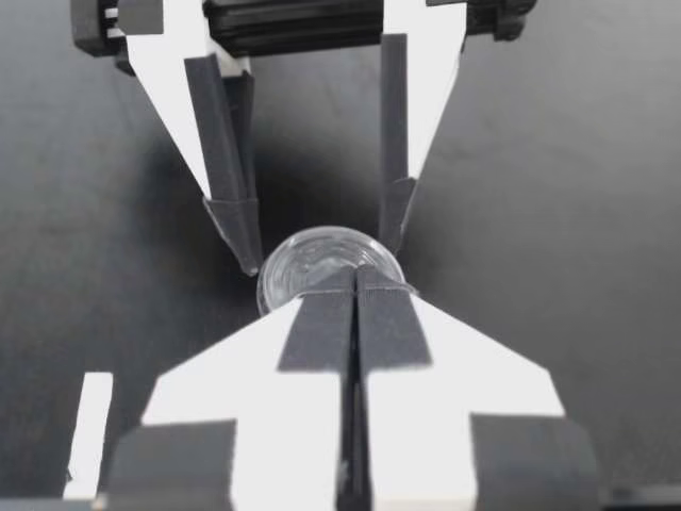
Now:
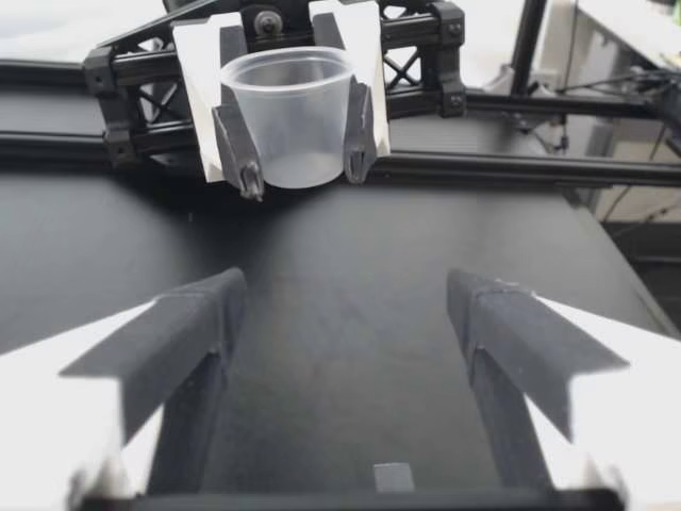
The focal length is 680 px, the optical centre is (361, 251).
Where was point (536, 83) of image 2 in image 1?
out of view
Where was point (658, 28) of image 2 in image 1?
out of view
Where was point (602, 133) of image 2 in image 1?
out of view
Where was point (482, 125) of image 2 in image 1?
out of view
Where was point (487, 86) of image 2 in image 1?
out of view
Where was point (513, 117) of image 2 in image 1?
out of view
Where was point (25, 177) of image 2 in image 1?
out of view
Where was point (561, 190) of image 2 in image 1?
out of view
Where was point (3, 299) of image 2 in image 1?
out of view
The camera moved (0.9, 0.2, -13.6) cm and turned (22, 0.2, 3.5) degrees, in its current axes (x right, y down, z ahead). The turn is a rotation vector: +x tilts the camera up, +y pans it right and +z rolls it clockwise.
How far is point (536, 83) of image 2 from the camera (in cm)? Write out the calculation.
Match in image 1: out of view, so can't triangulate
Depth ~ 76.5 cm
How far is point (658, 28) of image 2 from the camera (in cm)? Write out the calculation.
Match in image 1: out of view, so can't triangulate
Depth ~ 111.0 cm
